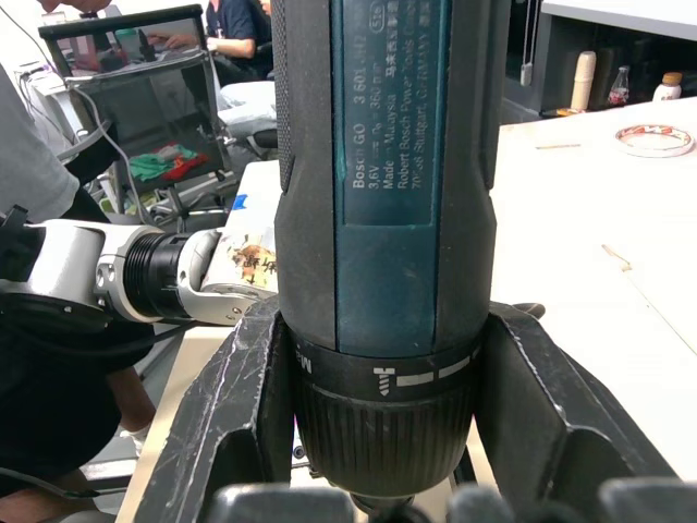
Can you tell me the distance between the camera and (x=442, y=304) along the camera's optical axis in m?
0.067

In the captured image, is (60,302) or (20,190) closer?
(60,302)

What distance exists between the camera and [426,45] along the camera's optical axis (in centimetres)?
5.8

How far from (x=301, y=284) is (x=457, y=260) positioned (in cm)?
2.5

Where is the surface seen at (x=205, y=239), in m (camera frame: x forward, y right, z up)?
(0.274, -0.094, 0.015)

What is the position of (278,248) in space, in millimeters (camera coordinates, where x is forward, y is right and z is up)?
(73, -12, 2)

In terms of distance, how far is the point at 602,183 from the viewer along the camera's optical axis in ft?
1.597

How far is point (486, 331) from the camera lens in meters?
0.080

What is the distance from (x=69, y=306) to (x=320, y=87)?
0.940 ft

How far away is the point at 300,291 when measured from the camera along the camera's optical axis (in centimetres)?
7.0

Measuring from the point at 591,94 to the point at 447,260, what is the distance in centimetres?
159.4

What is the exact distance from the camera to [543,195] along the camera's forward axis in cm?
48.2

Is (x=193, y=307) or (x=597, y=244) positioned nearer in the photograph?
(x=193, y=307)

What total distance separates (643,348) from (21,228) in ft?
1.422

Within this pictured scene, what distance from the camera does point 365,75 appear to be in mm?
59

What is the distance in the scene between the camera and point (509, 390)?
0.070 m

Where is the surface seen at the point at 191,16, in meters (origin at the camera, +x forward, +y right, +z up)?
(1.145, -0.436, 0.666)

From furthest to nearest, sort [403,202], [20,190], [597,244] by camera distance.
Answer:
1. [20,190]
2. [597,244]
3. [403,202]

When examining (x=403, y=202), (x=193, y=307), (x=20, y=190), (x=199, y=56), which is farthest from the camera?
(x=199, y=56)

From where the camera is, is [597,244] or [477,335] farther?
[597,244]

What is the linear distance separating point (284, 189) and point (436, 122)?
25mm

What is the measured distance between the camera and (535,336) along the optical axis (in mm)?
70

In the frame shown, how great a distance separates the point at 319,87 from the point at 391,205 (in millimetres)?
20
